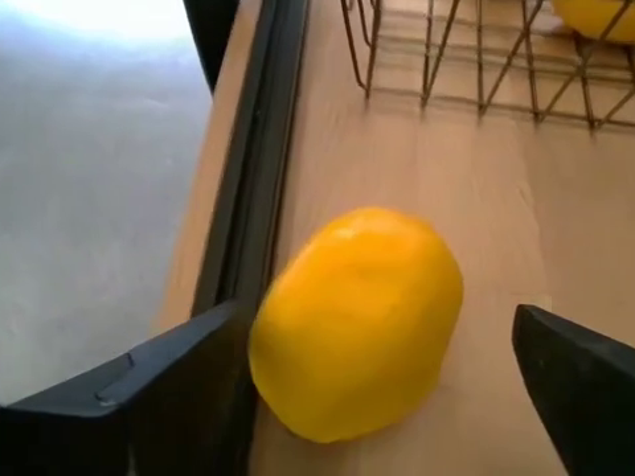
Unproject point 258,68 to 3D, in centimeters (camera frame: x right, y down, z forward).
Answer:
(-2.3, -6.8, 17.4)

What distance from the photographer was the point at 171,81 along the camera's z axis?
1.39 m

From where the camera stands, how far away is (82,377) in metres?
0.07

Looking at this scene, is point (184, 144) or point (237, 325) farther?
point (184, 144)

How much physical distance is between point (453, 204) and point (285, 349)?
9.5 centimetres

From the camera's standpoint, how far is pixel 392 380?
102 mm

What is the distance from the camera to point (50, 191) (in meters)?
1.21

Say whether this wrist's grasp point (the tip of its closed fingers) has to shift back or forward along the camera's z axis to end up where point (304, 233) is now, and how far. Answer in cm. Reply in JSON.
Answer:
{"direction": "forward", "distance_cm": 4.9}

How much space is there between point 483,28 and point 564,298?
0.14 meters

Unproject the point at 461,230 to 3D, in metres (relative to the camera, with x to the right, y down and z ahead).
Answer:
(0.054, -0.003, 0.158)

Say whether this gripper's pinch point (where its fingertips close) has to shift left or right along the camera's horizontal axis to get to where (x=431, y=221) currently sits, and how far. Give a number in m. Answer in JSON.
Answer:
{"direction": "right", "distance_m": 0.027}

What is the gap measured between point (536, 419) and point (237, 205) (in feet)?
0.38

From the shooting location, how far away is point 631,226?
0.16m

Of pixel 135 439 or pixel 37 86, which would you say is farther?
pixel 37 86

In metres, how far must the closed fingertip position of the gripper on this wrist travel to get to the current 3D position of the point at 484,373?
0.05

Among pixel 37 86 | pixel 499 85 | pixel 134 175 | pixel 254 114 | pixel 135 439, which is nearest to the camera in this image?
pixel 135 439

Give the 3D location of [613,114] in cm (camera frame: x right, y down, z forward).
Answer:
(12.3, -5.2, 17.0)

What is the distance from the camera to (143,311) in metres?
1.05

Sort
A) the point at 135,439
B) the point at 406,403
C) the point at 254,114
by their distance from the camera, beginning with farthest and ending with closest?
the point at 254,114, the point at 406,403, the point at 135,439

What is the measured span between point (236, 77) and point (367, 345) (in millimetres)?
122

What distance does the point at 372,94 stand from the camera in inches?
7.52

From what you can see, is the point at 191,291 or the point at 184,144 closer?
the point at 191,291

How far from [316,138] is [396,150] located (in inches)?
1.31

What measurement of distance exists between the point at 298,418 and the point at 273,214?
0.07 metres

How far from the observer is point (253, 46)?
0.18 m

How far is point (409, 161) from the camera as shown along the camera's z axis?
173 mm

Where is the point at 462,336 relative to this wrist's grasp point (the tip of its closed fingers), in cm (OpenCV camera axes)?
(3.1, 1.3, 3.1)
